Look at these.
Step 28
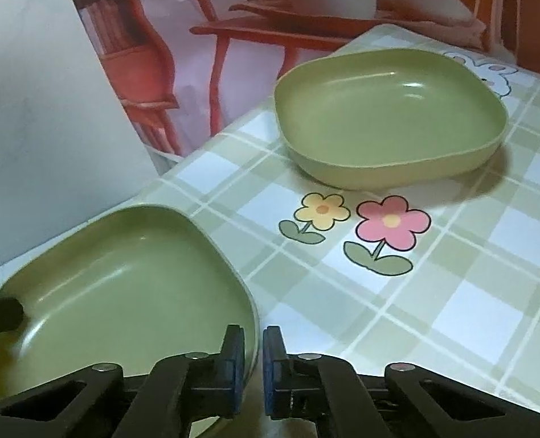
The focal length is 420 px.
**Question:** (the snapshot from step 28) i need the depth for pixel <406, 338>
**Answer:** Roughly 0.178 meters.

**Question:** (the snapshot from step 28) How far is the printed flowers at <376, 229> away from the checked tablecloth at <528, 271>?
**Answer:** Somewhere around 0.086 meters.

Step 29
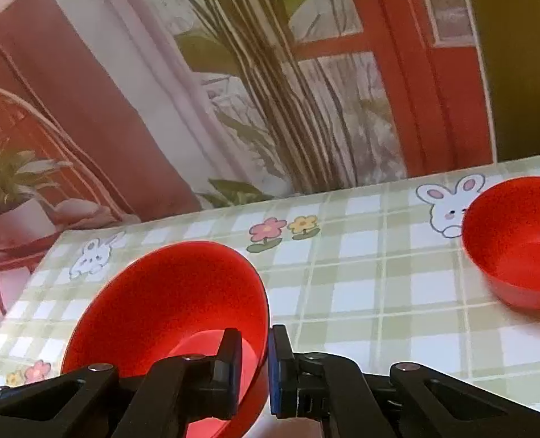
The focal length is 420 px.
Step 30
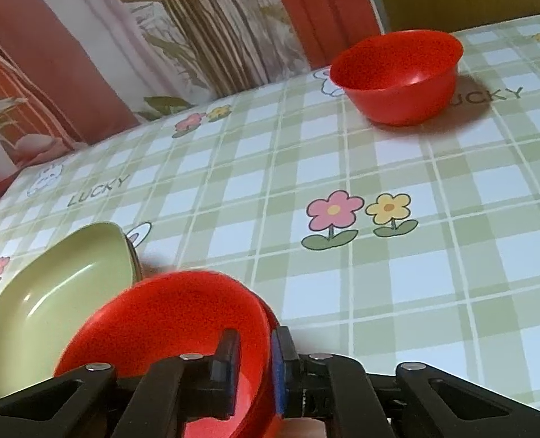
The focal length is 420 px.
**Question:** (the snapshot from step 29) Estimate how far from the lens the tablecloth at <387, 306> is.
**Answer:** Approximately 0.319 meters.

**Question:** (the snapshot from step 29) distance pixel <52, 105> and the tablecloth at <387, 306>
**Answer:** Estimated: 0.452 meters.

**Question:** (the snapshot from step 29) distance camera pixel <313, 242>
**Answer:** Somewhere near 0.411 meters.

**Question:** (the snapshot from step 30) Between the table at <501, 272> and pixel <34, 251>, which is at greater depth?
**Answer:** Pixel <34, 251> sits farther back.

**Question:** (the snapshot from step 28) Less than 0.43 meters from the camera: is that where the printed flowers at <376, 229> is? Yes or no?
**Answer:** yes

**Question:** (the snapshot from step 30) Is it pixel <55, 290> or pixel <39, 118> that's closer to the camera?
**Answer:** Pixel <55, 290> is closer to the camera.

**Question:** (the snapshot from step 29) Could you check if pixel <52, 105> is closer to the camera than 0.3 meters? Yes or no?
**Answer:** no

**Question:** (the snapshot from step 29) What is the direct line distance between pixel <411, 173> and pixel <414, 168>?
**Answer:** 0.007 meters

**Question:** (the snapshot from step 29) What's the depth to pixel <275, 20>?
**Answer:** I'd estimate 0.384 meters.

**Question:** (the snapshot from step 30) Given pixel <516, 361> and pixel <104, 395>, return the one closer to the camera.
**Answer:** Looks like pixel <104, 395>.

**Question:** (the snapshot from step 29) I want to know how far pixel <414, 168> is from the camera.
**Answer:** The camera is 0.468 meters from pixel <414, 168>.

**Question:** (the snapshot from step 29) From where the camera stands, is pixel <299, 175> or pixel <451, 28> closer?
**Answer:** Pixel <451, 28> is closer to the camera.

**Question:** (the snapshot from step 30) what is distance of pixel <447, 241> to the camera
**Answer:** 0.241 meters, roughly.

